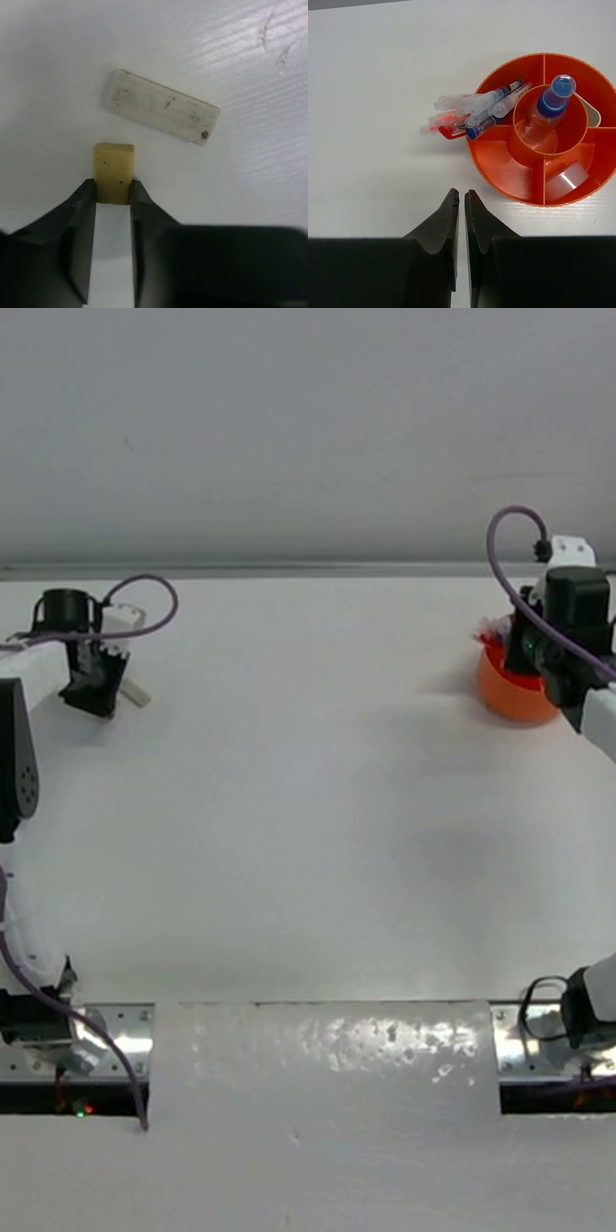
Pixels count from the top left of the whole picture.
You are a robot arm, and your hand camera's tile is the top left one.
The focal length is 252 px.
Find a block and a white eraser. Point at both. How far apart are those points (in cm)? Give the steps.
Block: at (113, 165), depth ≈ 13.3 cm
White eraser: at (160, 116), depth ≈ 12.3 cm
Offset across the image ≈ 3.4 cm
Depth offset = 13.3 − 12.3 = 1.0 cm
Straight-line distance = √(offset across the image² + depth offset²) = √(3.4² + 1.0²) = 3.5 cm
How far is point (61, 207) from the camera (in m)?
0.101
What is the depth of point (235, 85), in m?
0.122
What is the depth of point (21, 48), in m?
0.127
